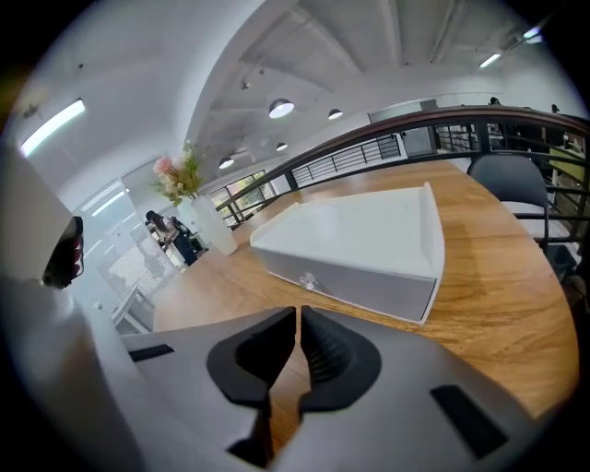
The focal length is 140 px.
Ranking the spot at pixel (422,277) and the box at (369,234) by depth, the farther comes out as the box at (369,234).
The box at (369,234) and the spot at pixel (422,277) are 6.8 cm apart.
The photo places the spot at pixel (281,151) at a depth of 582.2 cm.
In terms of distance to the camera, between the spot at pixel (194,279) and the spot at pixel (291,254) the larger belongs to the spot at pixel (194,279).
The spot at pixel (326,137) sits 506.0 cm from the camera.
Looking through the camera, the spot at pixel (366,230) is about 14.2 cm away.
